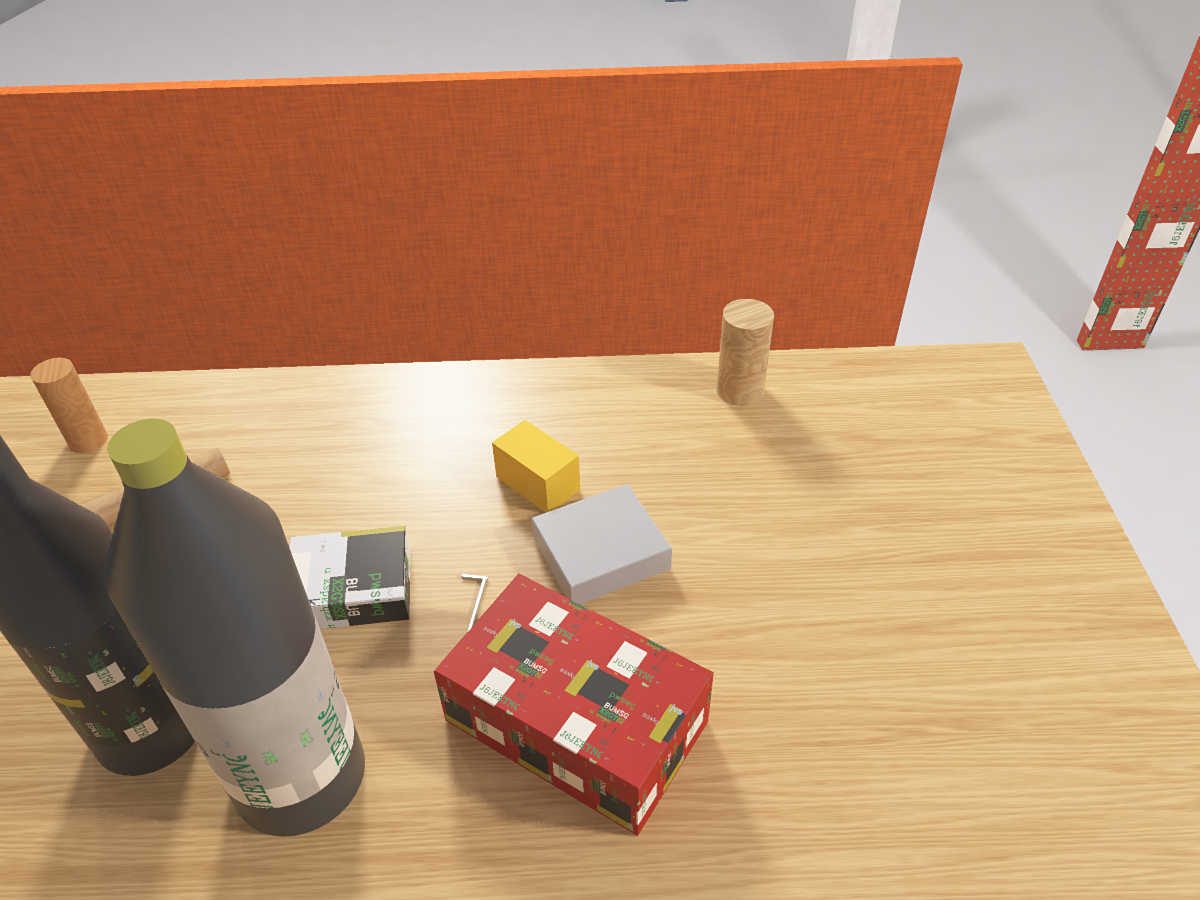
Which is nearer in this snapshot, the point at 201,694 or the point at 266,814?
the point at 201,694

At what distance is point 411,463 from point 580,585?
0.219 m

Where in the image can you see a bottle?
[230, 634]

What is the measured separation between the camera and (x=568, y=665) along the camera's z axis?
25.63 inches

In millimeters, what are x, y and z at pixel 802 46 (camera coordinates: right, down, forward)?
(715, -1424, 3499)

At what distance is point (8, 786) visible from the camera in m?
0.665

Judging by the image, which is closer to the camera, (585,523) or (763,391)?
(585,523)

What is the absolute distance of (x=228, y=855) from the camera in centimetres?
62.9

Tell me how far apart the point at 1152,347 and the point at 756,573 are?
190.9 cm

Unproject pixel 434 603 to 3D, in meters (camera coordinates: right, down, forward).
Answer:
(-0.128, 0.119, 0.767)

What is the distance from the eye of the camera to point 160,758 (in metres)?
0.666

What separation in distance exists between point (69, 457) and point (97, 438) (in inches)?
1.16

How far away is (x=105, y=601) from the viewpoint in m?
0.570

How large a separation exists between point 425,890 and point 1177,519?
178.0 centimetres

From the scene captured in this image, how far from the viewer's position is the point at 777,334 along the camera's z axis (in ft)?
4.608

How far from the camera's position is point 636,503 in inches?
31.62

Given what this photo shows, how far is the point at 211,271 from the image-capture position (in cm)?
130.0

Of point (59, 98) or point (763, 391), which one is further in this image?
point (59, 98)

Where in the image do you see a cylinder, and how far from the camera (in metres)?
(69, 405), 0.857 metres
